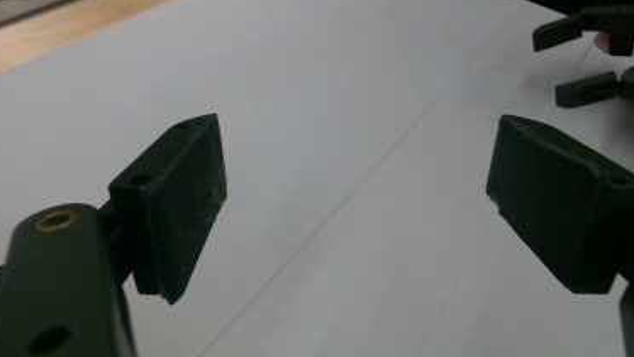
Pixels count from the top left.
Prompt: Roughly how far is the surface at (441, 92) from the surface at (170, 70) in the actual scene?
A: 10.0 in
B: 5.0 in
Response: A

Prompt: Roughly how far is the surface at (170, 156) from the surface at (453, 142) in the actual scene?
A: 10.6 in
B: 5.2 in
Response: A

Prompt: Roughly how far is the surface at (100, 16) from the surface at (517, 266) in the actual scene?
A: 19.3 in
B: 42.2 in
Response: A

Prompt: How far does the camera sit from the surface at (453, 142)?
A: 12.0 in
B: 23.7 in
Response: A

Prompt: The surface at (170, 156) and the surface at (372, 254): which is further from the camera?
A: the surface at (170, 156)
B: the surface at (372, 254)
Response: B

